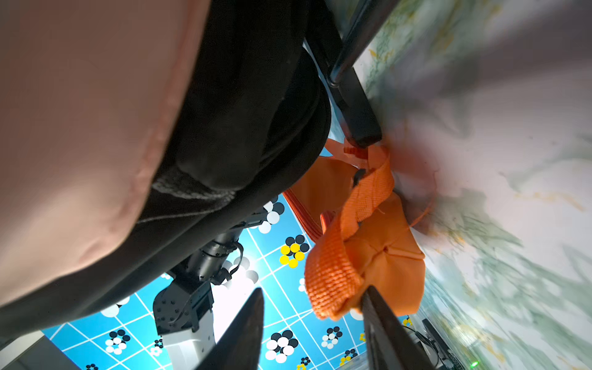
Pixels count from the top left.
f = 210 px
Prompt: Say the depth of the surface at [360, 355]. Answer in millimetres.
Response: Approximately 715 millimetres.

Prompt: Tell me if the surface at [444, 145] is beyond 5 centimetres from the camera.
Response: yes

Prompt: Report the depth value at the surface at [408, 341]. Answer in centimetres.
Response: Estimated at 6.2 centimetres.

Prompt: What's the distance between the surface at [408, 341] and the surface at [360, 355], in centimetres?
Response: Around 84.9 centimetres.

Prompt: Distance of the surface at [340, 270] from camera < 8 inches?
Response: yes

